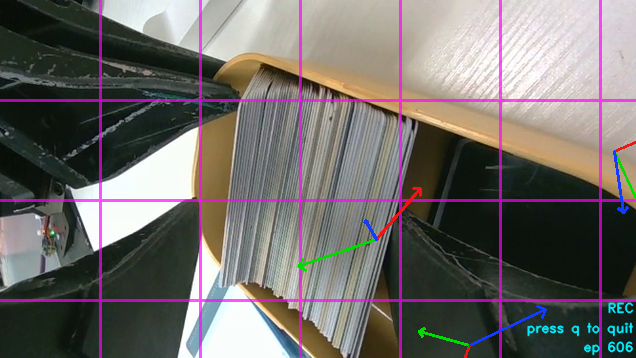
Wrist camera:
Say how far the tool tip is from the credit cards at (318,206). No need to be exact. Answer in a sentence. Distance from the claw tips to the credit cards at (318,206) is estimated at 1 centimeter.
